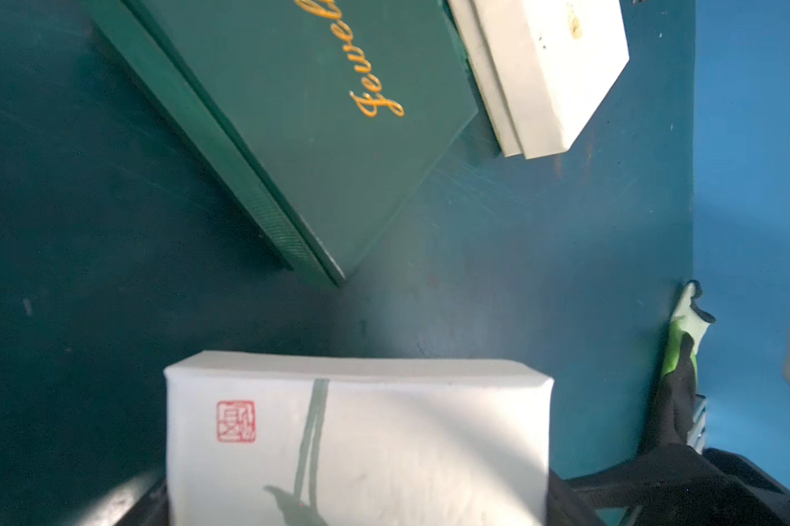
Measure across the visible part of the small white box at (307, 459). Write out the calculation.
Physical size: about 8.2 cm
Edges: (166, 459), (547, 459)
Apparent size = 547 - 166 = 381 px
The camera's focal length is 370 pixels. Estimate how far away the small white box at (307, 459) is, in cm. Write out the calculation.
Depth = focal length * physical size / apparent size = 370 * 8.2 / 381 = 8.0 cm
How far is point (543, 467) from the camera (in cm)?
8.2
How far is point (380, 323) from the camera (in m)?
0.155
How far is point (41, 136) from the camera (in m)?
0.088
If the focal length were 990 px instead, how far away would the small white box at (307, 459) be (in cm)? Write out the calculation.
Depth = focal length * physical size / apparent size = 990 * 8.2 / 381 = 21.3 cm
